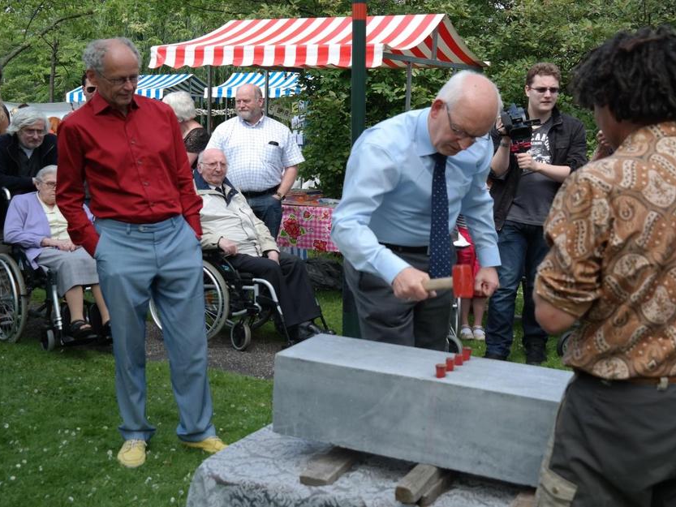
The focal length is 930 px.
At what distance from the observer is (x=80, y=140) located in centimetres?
433

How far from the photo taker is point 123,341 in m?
4.50

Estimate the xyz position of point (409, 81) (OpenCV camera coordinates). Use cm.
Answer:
(73, -176, 955)

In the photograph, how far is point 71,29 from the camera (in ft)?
75.7

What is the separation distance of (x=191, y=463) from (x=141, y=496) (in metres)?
0.41

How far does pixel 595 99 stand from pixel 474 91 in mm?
1130

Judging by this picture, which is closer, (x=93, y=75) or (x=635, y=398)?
(x=635, y=398)

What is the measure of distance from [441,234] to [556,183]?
2.87m

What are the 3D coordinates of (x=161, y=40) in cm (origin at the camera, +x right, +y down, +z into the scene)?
(-594, -717, 3117)

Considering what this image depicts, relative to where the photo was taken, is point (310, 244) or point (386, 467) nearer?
point (386, 467)

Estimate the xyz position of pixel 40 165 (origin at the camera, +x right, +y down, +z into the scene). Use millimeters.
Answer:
(-2333, -693, 7249)

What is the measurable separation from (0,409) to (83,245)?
1575 mm

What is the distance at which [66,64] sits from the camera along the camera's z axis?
32.8 metres

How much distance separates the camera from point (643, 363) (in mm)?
2169

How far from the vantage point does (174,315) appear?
15.0ft

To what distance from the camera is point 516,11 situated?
42.3 feet

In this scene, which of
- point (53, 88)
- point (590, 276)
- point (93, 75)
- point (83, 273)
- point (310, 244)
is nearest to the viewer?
point (590, 276)

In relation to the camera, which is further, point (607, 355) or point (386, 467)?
point (386, 467)

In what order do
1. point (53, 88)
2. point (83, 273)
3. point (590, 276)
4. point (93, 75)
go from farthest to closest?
point (53, 88) → point (83, 273) → point (93, 75) → point (590, 276)

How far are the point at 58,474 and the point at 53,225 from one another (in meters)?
2.97

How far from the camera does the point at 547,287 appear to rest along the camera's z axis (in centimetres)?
220

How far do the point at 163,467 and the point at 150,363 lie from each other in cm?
213

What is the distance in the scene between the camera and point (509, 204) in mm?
6337
